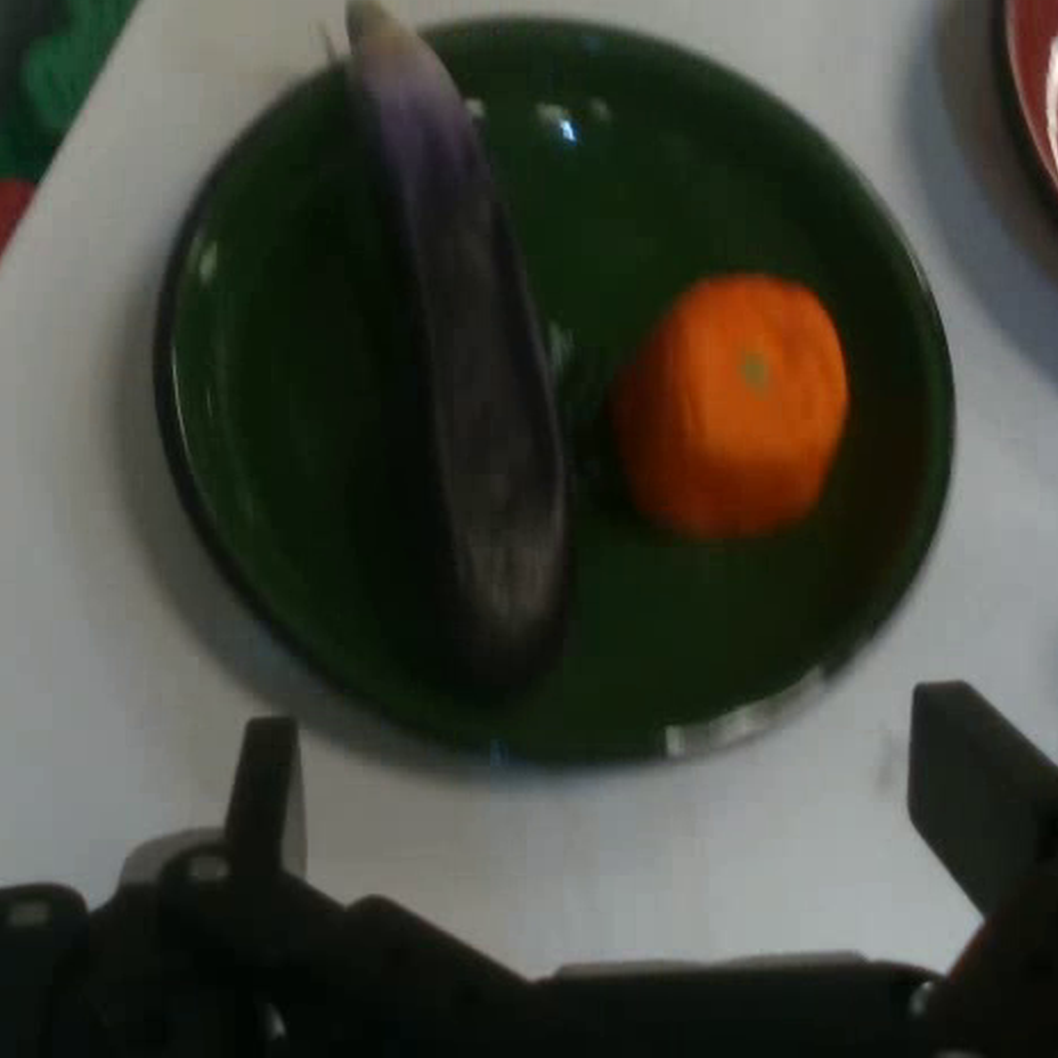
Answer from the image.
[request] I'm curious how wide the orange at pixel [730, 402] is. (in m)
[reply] 0.064 m
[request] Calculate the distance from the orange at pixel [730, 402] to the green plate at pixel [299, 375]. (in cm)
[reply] 12.2 cm
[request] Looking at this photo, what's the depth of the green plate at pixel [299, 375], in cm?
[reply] 40.3 cm
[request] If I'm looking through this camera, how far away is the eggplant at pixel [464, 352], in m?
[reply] 0.368 m
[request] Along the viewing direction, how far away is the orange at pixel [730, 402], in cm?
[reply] 36.9 cm
